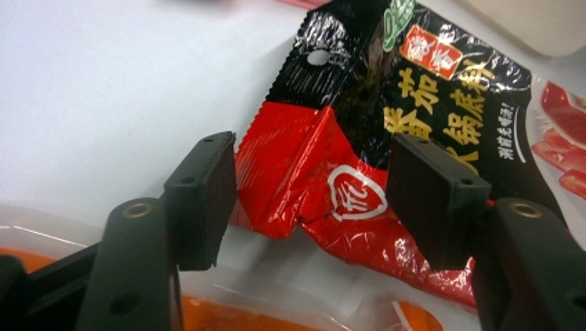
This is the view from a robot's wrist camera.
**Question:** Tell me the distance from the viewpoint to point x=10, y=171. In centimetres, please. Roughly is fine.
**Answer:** 11 cm

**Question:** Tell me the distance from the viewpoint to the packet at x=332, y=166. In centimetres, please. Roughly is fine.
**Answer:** 11 cm

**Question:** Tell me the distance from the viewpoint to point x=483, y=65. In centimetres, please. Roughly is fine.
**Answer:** 16 cm

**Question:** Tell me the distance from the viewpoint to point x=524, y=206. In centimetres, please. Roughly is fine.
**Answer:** 7 cm

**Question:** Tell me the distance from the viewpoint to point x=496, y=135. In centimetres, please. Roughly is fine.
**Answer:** 14 cm

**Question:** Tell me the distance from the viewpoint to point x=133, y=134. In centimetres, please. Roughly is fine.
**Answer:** 12 cm

